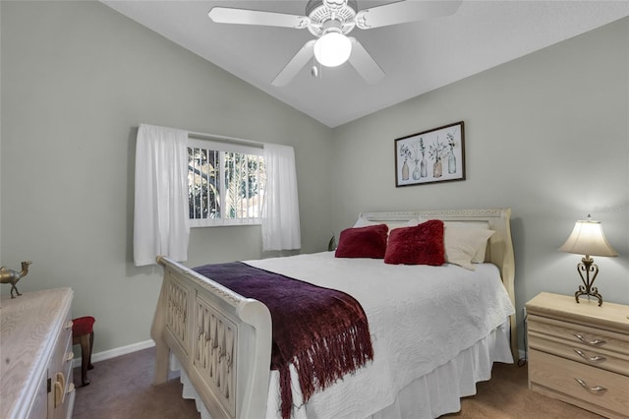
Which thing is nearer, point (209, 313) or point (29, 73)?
point (209, 313)

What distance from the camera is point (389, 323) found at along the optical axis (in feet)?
4.77

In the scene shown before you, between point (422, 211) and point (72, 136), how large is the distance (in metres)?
3.30

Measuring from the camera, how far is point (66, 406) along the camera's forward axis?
1.57 metres

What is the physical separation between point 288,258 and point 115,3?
2.80 m

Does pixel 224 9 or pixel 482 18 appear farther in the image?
pixel 482 18

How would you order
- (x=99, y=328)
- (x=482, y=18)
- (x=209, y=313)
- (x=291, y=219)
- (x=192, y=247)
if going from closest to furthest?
(x=209, y=313), (x=482, y=18), (x=99, y=328), (x=192, y=247), (x=291, y=219)

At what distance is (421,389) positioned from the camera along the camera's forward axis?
1584mm

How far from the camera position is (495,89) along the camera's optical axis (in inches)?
102

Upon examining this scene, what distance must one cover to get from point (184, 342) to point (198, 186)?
184 cm

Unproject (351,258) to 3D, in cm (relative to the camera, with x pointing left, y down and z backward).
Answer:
(-34, 45, -274)

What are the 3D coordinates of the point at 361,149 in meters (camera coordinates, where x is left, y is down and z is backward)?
(-0.62, -0.80, -3.88)

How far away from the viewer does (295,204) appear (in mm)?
3729

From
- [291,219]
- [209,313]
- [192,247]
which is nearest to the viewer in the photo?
[209,313]

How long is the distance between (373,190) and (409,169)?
0.57 meters

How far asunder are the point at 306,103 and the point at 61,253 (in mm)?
2974

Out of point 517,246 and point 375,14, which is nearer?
point 375,14

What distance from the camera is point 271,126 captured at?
3.73 metres

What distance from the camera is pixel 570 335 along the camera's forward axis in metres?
1.81

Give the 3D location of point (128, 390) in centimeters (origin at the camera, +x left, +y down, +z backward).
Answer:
(133, 130, -210)

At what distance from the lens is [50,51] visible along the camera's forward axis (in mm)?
2451

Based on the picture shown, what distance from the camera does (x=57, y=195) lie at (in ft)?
8.07

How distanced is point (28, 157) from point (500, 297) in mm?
3839
